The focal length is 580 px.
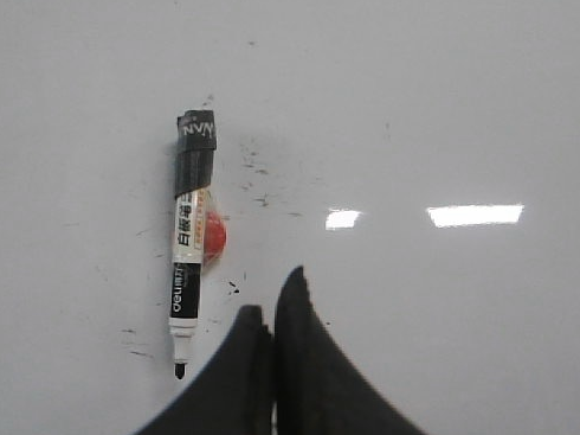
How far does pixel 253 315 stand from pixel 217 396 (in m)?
0.04

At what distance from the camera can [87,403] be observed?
318mm

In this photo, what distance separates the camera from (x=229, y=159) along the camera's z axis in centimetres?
32.7

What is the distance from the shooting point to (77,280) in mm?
322

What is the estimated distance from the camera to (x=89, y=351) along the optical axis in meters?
0.32

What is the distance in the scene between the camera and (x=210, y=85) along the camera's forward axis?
0.33 metres

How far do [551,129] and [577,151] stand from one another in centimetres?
1.8

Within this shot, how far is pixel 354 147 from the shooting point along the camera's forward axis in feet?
1.07

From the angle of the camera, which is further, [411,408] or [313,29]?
[313,29]

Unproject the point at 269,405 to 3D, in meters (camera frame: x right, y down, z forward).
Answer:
(-0.003, 0.031, 0.095)

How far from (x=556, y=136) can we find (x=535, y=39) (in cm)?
5.6

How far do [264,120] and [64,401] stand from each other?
0.19 m

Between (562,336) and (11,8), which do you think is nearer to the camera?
(562,336)

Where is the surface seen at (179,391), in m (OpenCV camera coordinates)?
(-0.060, 0.095, 0.318)

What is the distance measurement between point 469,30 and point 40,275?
27.6 cm

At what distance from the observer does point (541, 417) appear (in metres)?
0.30

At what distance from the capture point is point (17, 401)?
1.043 ft

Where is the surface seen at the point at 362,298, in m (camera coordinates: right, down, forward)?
(0.040, 0.044, 0.320)

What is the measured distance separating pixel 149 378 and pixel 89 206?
0.331 feet

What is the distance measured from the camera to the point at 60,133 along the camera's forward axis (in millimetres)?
327

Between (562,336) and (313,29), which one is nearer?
(562,336)
